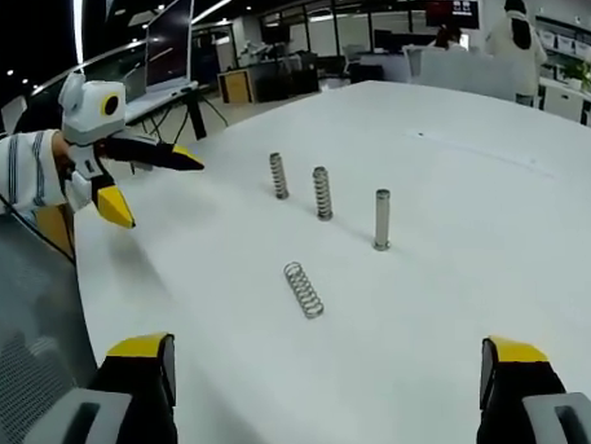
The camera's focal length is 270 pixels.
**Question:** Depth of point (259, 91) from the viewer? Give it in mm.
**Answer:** approximately 4632 mm

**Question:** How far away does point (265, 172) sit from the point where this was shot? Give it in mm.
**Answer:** approximately 420 mm

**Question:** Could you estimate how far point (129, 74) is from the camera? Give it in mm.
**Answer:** approximately 4390 mm

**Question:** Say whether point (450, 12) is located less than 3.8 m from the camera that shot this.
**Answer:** yes

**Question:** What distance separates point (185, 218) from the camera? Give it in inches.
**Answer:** approximately 13.9 in

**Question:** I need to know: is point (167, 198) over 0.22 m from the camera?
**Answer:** yes

